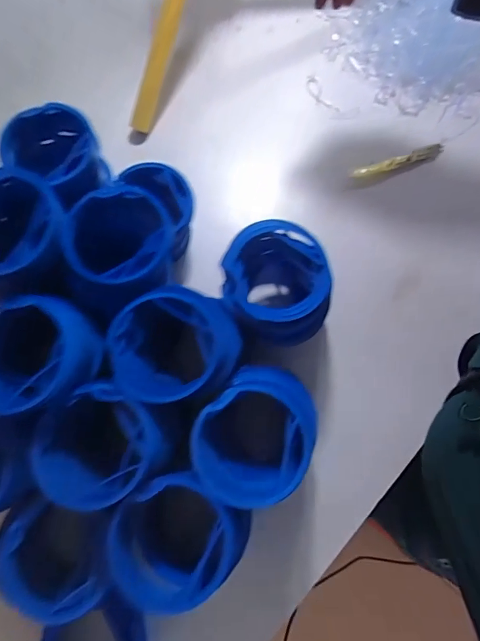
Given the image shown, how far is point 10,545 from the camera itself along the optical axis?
339 mm

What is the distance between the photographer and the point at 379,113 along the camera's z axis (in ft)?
1.859

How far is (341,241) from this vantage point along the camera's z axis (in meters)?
0.519

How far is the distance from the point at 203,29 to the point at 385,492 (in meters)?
0.677

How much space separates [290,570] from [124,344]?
0.915 feet

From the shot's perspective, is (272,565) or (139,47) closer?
(272,565)

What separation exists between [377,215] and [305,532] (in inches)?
14.78

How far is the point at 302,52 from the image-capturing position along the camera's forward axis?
600mm

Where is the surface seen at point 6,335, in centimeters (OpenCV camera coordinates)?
(-19.0, 1.2, 34.2)

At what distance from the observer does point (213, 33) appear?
618 mm

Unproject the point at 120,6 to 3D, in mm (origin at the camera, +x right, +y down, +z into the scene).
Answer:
(-194, -507, 680)

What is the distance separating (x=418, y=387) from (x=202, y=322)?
26.5 cm

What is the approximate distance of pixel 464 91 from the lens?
574mm

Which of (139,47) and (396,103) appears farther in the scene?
(139,47)

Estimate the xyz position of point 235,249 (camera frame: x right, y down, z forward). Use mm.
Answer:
(-4, -69, 404)

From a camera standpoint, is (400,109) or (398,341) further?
(400,109)

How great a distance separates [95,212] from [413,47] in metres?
0.454

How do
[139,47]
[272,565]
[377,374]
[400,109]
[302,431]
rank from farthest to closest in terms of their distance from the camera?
[139,47], [400,109], [377,374], [272,565], [302,431]

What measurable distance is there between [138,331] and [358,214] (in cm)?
31.7

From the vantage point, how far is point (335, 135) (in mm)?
567

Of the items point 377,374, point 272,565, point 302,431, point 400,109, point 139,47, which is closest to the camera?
point 302,431

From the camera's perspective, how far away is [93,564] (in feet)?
1.273

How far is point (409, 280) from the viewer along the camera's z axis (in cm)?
49.9
